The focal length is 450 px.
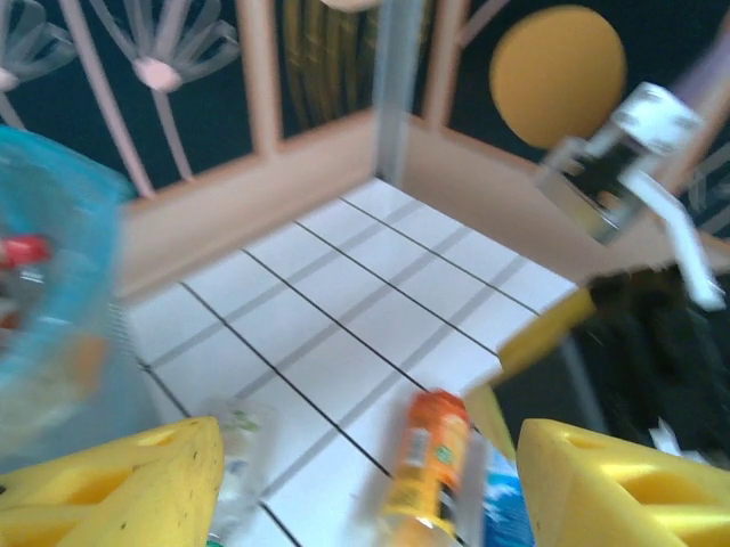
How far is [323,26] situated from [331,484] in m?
0.573

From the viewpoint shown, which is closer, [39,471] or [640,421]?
[39,471]

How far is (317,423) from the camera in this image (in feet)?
1.519

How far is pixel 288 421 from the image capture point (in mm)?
463

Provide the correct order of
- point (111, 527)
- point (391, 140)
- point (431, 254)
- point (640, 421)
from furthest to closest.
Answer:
point (391, 140), point (431, 254), point (640, 421), point (111, 527)

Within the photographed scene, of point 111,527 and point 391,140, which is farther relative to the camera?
point 391,140

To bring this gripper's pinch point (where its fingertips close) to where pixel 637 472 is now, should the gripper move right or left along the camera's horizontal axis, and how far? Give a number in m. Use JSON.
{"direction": "right", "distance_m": 0.042}

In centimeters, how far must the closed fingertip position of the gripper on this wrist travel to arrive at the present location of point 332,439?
38.2

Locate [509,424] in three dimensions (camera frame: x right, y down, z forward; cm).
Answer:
(5.7, 5.8, 17.5)

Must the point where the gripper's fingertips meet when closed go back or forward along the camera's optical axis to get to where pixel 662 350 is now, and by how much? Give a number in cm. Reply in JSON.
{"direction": "forward", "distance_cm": 5.4}

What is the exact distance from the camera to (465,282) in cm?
63.2

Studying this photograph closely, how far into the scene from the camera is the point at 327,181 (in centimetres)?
78.7

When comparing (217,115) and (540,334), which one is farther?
(217,115)

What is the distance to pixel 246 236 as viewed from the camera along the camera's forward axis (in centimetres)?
68.4

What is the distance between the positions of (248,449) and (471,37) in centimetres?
61.6

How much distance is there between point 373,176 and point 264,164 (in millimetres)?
260

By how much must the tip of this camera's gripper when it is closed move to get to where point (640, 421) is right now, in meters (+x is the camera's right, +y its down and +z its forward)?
(0.096, 0.017, 0.063)

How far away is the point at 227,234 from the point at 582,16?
0.549 metres

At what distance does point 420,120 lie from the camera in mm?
776

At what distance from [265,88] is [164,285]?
0.964ft

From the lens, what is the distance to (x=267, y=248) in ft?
2.171

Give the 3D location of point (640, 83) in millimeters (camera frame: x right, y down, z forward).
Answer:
(332, -230, 534)

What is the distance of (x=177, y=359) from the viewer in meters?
0.511

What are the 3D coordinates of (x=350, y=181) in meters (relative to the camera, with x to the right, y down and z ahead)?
(-0.022, -0.172, 0.822)

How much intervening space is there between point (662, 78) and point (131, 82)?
0.593 metres

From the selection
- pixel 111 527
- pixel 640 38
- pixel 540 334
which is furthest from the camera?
pixel 640 38

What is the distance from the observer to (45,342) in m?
0.178
